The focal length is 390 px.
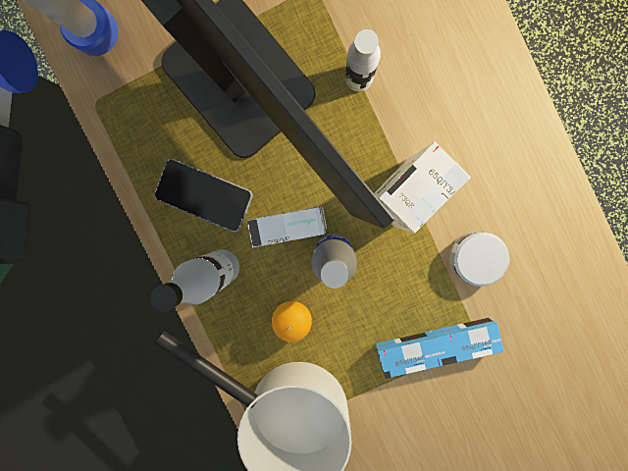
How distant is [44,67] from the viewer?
1492 mm

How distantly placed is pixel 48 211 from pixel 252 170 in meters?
0.586

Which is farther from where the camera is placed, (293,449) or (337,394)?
(293,449)

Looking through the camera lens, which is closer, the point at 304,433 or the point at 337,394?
the point at 337,394

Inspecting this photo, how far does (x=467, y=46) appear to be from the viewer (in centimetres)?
62.2

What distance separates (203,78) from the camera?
2.083ft

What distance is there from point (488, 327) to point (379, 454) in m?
0.291

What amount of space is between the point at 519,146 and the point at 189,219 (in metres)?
0.553

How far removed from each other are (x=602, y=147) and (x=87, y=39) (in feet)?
5.293

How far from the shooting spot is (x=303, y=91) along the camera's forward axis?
629 millimetres

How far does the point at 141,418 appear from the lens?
89.1 cm

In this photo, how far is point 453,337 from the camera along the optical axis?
618 millimetres

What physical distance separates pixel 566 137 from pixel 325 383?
0.547 m

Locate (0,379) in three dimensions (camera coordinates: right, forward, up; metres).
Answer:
(-0.504, 0.630, -0.231)

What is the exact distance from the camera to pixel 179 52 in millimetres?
634

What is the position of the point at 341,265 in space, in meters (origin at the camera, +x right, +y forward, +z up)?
(0.030, 0.423, -0.032)

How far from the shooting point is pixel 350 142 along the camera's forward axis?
2.103 ft

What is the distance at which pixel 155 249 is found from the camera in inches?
26.35

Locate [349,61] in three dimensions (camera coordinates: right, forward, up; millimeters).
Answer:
(49, 538, 239)

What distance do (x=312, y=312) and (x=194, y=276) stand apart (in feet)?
0.778
